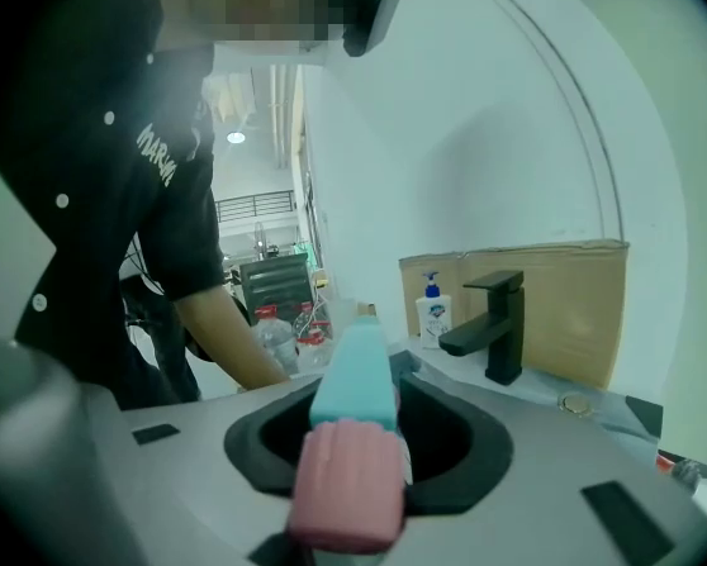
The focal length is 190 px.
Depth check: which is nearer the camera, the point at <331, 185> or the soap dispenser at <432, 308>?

soap dispenser at <432, 308>

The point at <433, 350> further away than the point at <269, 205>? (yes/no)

No

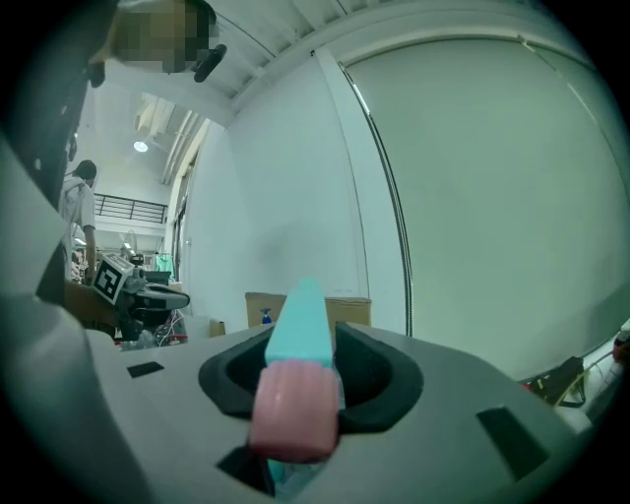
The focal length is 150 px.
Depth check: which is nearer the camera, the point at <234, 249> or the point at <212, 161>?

point at <234, 249>

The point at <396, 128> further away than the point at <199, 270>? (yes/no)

No

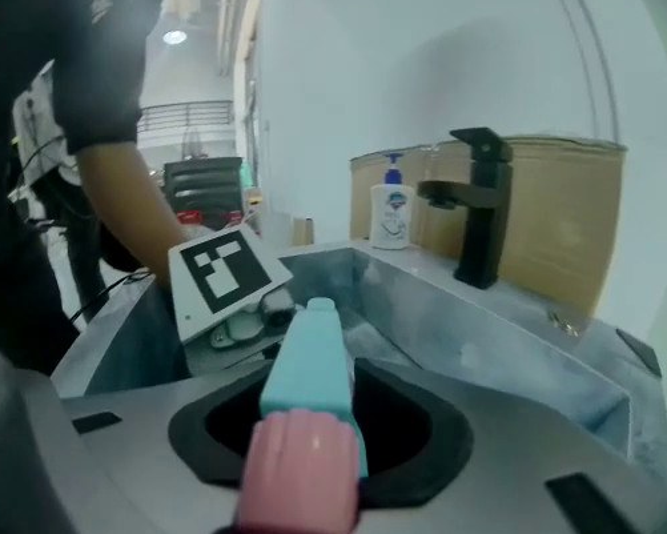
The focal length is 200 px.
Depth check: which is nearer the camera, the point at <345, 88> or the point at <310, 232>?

point at <345, 88>

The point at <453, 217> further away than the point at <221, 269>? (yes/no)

Yes

